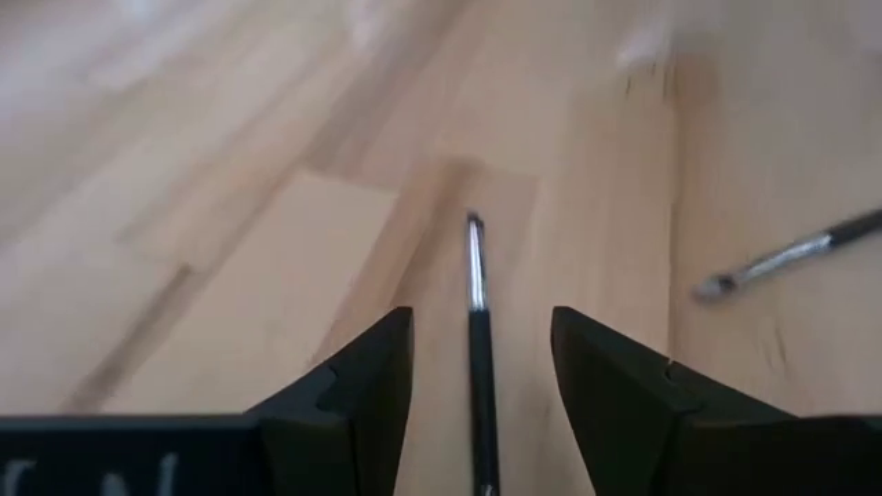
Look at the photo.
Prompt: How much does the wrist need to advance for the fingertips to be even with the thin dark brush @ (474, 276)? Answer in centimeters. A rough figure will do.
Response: Along the tool axis, the thin dark brush @ (474, 276) sits beyond the tool tip by 3 cm.

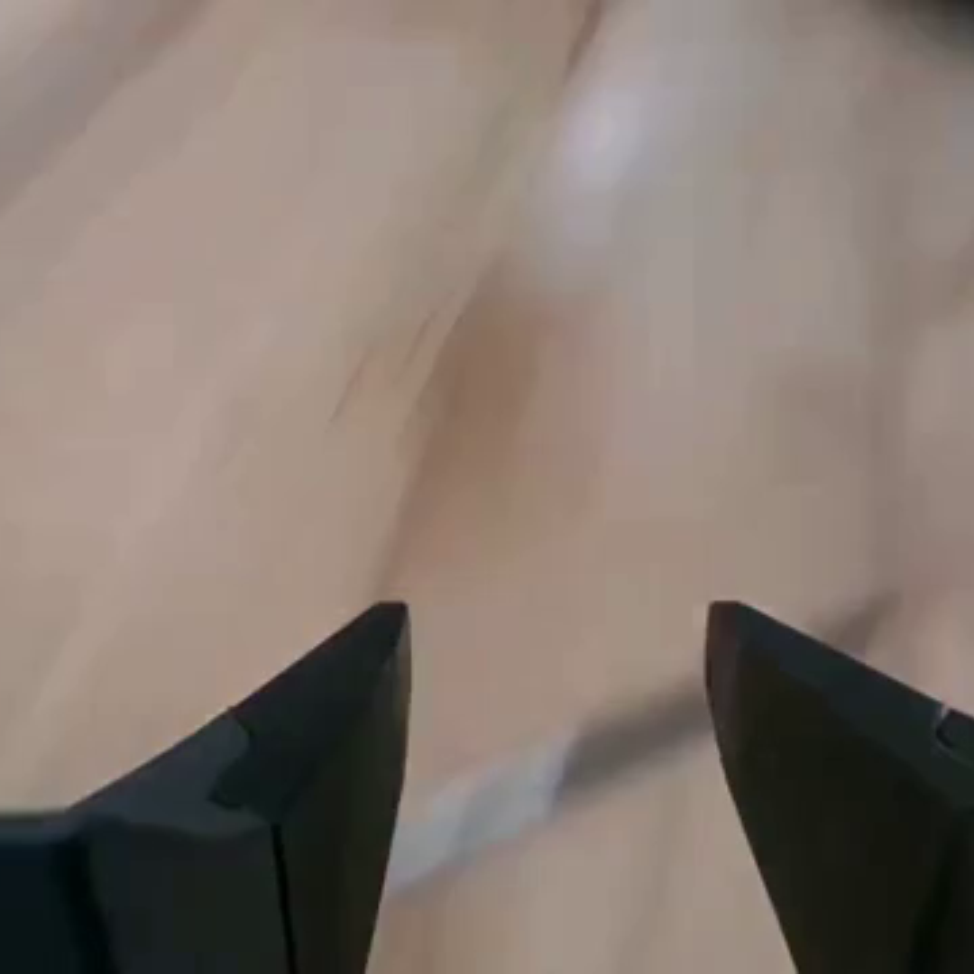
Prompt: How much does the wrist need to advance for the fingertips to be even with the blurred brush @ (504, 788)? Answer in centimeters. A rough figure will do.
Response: Along the tool axis, the blurred brush @ (504, 788) sits beyond the tool tip by 5 cm.

